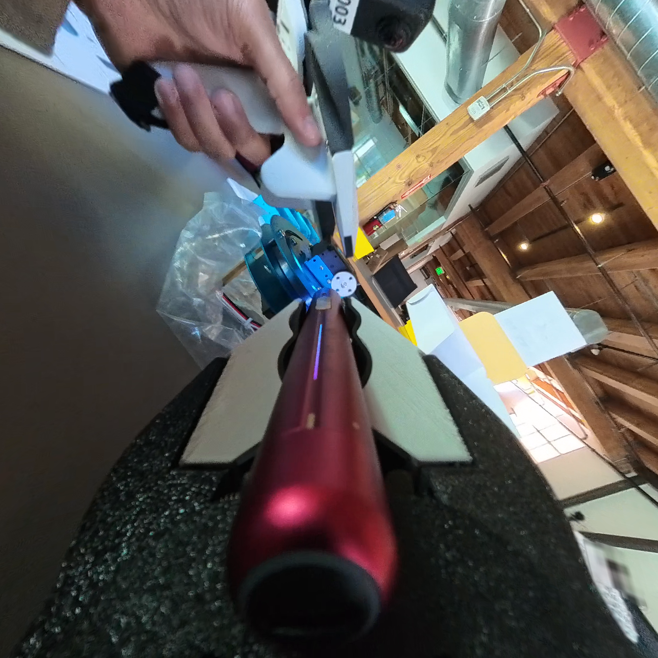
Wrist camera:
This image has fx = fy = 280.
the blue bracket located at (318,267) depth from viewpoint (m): 0.20
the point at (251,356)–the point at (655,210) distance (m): 3.41
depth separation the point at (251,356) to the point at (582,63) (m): 1.92
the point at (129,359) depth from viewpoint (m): 0.14
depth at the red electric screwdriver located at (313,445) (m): 0.05
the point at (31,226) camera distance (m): 0.13
